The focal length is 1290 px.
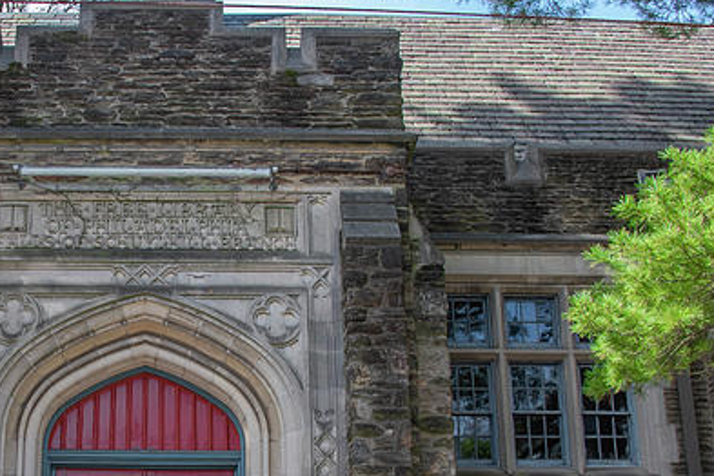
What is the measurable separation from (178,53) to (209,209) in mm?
1507

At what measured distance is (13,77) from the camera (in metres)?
11.0

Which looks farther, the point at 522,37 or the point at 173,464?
the point at 522,37

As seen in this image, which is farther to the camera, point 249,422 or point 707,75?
point 707,75

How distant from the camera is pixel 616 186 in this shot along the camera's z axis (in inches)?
535

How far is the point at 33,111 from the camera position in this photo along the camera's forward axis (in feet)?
35.9

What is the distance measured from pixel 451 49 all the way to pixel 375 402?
7.90 m

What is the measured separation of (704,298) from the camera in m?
9.25

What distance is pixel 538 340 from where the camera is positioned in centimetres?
1303

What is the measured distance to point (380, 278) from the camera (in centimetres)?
1047

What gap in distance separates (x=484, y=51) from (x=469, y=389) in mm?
5785

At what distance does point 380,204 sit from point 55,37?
10.5 ft

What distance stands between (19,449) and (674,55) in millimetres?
10687

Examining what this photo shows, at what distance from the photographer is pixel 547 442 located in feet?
41.5

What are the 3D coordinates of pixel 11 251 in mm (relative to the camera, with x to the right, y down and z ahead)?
(-2837, 102, 10441)

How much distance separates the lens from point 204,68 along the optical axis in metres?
11.4

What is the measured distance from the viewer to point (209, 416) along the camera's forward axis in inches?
419

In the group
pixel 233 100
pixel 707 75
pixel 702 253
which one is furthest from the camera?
pixel 707 75

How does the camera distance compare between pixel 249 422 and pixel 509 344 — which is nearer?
pixel 249 422

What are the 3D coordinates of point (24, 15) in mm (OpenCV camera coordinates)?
(-4751, -3197, 18354)

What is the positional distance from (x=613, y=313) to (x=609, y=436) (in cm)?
356

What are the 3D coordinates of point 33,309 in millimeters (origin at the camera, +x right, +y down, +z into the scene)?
(-2623, 575, 10301)

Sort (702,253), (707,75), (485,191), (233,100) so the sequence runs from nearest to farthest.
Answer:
(702,253), (233,100), (485,191), (707,75)
